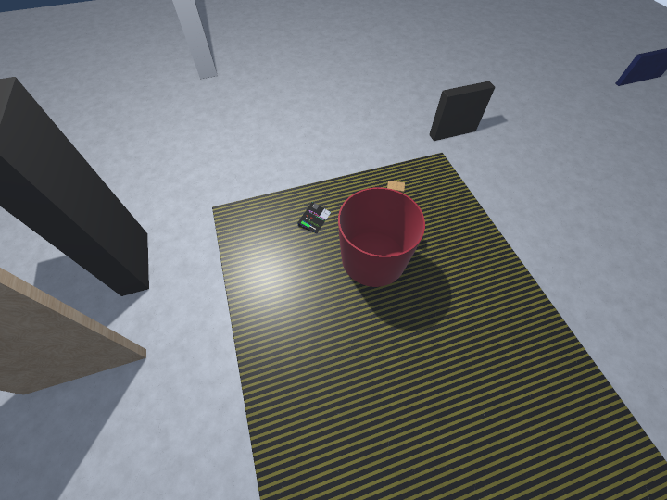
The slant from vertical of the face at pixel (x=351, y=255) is 4°.
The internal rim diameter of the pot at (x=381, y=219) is 22.0 cm.
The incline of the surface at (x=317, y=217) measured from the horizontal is 14°.
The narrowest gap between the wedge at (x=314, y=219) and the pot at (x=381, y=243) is 10.2 cm.
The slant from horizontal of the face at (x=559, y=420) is 0°.
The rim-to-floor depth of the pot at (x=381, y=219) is 19.5 cm.
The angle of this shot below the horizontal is 58°.
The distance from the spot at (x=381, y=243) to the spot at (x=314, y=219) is 23.6 cm.
